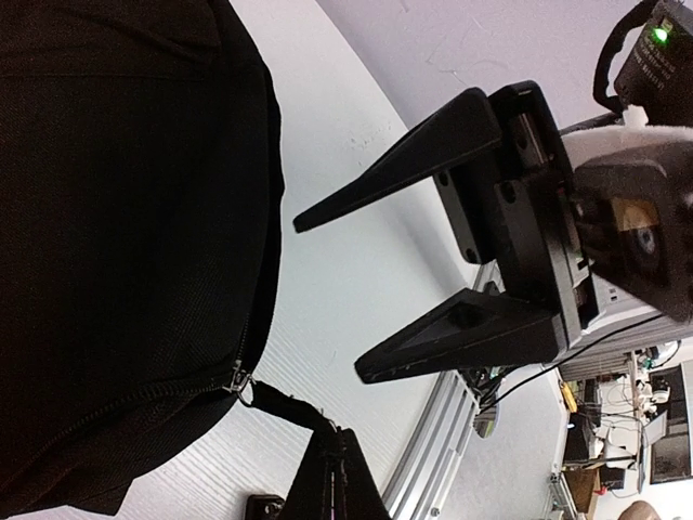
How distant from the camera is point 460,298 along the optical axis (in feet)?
0.54

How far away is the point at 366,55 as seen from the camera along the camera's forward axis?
54.9cm

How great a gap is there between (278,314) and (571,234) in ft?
0.81

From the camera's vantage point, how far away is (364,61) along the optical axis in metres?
0.56

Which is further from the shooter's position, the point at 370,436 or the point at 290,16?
the point at 290,16

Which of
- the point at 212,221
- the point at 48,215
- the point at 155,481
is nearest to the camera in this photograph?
the point at 48,215

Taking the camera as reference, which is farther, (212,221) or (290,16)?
(290,16)

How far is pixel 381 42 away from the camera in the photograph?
0.53 metres

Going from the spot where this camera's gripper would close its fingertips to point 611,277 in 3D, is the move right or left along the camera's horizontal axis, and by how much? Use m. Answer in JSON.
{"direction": "right", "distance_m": 0.081}

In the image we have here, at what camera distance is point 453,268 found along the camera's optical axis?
0.55 m

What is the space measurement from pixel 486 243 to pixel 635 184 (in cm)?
9.9

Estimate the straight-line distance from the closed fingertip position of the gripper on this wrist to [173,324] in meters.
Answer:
0.07

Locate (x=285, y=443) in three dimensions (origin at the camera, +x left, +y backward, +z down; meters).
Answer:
(0.043, -0.277, 0.158)

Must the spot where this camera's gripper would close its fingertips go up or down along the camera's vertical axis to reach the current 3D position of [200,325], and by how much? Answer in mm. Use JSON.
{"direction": "up", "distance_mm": 26}

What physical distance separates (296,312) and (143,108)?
0.728ft

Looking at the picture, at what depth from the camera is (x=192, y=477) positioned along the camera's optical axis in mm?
217

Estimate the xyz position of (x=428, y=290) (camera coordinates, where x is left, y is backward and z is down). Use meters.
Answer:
(-0.121, -0.480, 0.050)

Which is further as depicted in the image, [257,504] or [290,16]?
[290,16]

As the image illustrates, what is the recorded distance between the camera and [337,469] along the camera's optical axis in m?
0.07

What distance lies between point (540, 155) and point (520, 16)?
1.535 feet

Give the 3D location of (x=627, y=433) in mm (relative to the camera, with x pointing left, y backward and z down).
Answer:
(-2444, -2175, 1520)

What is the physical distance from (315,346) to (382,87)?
1.461ft

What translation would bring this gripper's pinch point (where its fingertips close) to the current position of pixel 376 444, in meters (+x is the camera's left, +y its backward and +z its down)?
(-0.040, -0.250, 0.145)

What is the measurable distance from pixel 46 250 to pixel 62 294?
0.02 meters

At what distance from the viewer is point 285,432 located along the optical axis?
280 millimetres

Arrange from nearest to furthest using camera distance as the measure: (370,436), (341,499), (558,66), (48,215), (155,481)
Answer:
(341,499) < (48,215) < (155,481) < (370,436) < (558,66)

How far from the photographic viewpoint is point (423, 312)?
45.9 cm
